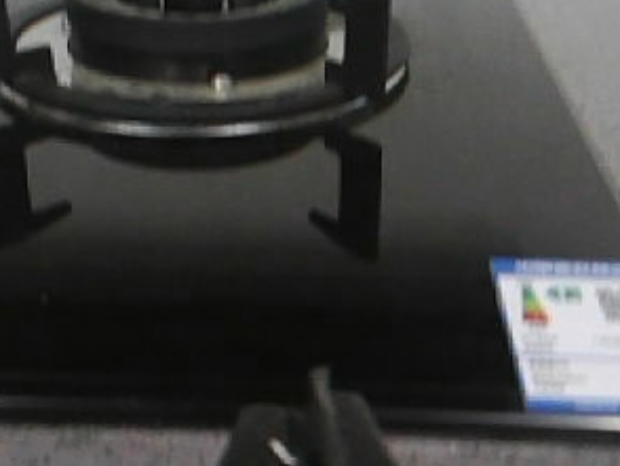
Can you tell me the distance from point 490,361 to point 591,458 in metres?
0.033

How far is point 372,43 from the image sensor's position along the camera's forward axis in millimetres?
377

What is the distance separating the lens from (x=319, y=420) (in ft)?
0.353

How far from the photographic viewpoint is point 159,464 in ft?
0.752

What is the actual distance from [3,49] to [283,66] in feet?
0.348

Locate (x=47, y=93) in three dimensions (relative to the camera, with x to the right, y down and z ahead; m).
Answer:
(-0.097, -0.052, 0.382)

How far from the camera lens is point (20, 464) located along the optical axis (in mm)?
229

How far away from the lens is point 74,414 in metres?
0.240

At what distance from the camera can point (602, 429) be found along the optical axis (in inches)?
9.30

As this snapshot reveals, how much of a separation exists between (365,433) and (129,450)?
0.141 m

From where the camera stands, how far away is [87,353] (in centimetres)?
25.6

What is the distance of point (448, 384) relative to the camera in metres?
0.248

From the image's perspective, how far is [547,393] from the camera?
0.244 meters

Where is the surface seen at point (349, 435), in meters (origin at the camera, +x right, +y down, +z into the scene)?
(0.004, 0.020, 0.103)

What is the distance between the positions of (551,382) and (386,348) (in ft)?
0.131

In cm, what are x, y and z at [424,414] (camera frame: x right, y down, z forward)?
(2.6, 4.1, 23.8)

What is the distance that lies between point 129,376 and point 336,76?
18.1cm

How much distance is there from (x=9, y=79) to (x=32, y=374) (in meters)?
0.176
